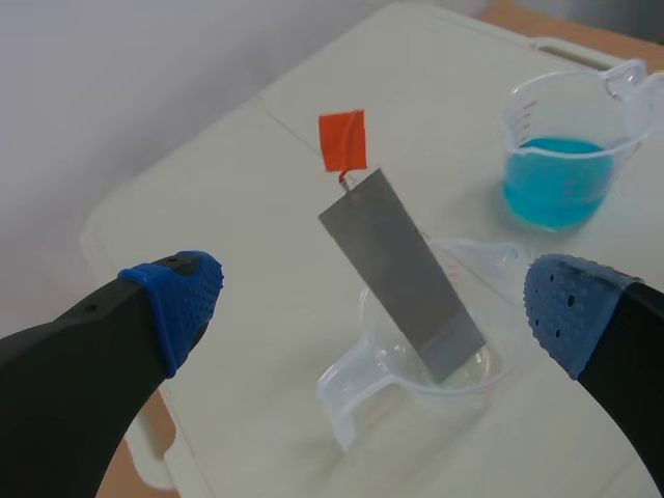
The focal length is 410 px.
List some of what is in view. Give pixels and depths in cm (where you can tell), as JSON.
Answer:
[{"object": "plate", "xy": [403, 272], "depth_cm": 23.9}, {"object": "beaker", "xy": [415, 379]}]

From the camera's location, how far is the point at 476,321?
30.1 cm

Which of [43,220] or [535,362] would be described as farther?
[43,220]

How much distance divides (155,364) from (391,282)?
0.540ft

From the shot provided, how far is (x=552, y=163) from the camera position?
0.882ft

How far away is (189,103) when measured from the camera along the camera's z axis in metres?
0.614

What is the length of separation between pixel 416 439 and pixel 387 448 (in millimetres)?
20

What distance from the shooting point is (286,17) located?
633mm

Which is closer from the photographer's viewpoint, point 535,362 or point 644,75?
point 535,362

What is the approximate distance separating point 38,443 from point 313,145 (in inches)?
16.34

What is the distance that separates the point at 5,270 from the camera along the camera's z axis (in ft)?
1.913

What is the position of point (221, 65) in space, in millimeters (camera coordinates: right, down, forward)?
(-172, -289, 612)

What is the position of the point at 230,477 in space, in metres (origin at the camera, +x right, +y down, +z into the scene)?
(-0.072, 0.153, 0.280)

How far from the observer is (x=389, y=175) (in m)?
0.399

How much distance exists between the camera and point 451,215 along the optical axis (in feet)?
1.171

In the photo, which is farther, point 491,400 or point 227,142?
point 227,142

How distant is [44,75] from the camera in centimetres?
48.7

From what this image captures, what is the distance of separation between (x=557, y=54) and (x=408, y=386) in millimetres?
406
